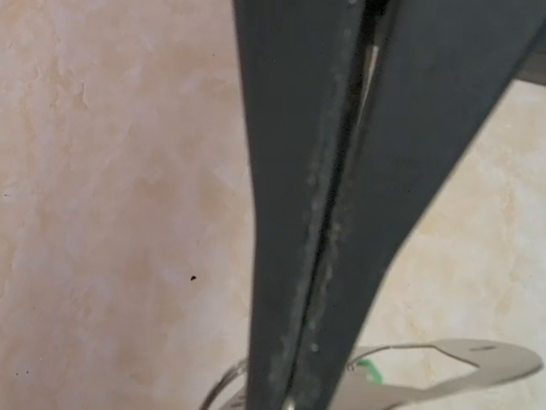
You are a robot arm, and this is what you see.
The 3D distance between point (169, 67) and point (83, 269) comes to 17 centimetres.
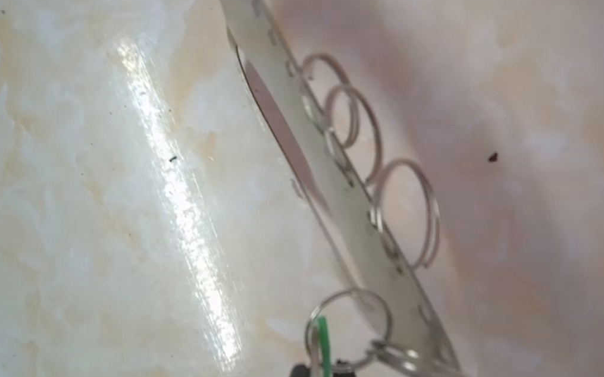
The 3D distance between point (69, 72) and point (11, 250) comes to 9 centimetres.
